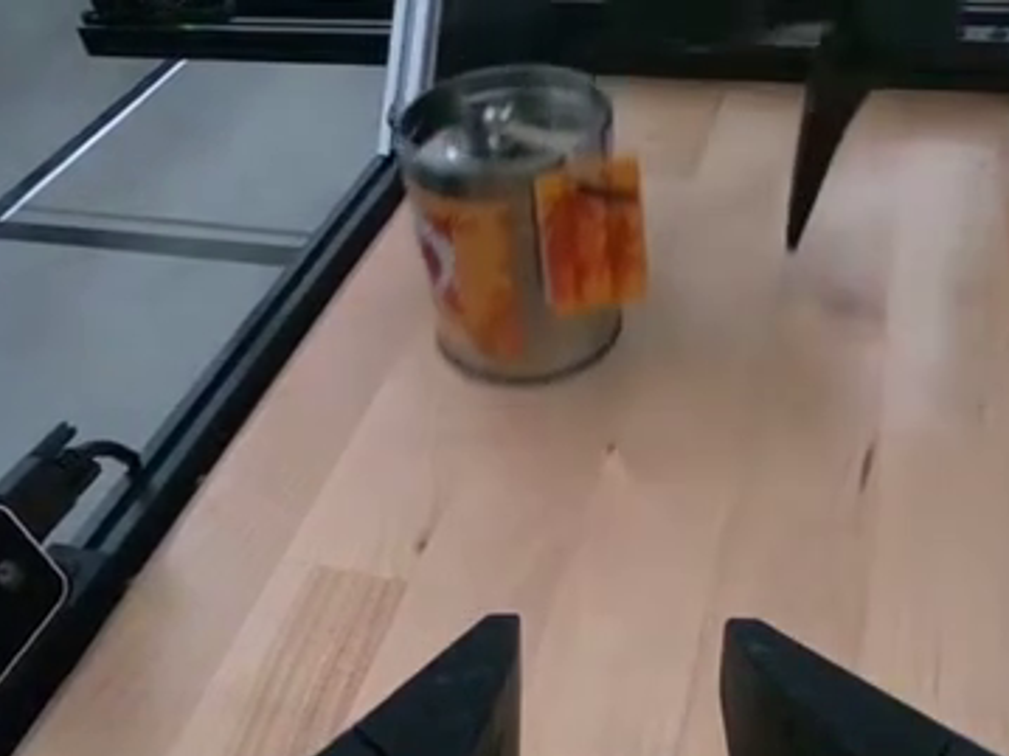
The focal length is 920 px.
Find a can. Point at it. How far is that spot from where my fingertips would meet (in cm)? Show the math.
Where the fingertips would meet: pixel (636, 658), depth ≈ 10.9 cm
Can: pixel (510, 122), depth ≈ 32.0 cm
Ahead = object depth − fingertip depth = 32.0 − 10.9 = 21.1 cm
Right of the fingertips ≈ -2.4 cm
Down from the fingertips ≈ -15.2 cm
Distance = √(ahead² + right² + down²) = √(21.1² + (-2.4)² + (-15.2)²) = 26.1 cm
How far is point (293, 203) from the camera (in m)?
2.02
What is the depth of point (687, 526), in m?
0.30
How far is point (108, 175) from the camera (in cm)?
219.8
